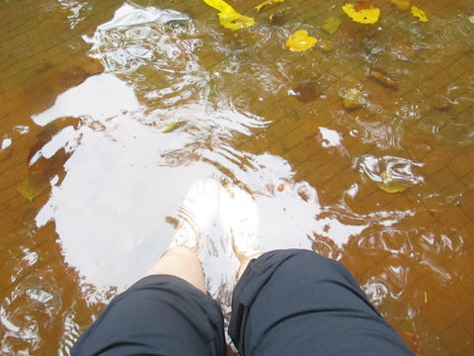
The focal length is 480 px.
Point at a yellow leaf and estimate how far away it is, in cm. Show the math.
Position in the image: (300, 41)
Edge pixels: (286, 43), (317, 39)
Size in the image = √((317 - 286)² + (43 - 39)²) = 31 px
Physical size ≈ 9.5 cm
Depth = focal length · physical size / size in the image = 480 · 9.5 / 31 = 147.1 cm
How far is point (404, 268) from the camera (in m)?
1.163
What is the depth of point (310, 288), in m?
0.885
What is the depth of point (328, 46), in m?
1.458
